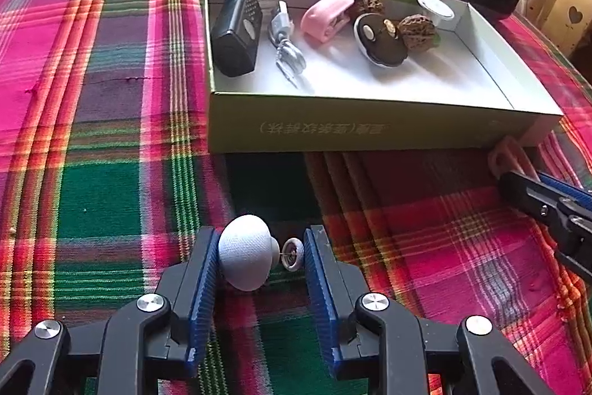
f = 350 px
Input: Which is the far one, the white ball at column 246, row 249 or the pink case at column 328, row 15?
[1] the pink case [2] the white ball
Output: [1] the pink case
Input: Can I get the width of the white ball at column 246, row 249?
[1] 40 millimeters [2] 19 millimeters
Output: [2] 19 millimeters
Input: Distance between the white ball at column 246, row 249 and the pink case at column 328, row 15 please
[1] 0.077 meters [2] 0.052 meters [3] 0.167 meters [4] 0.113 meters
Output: [3] 0.167 meters
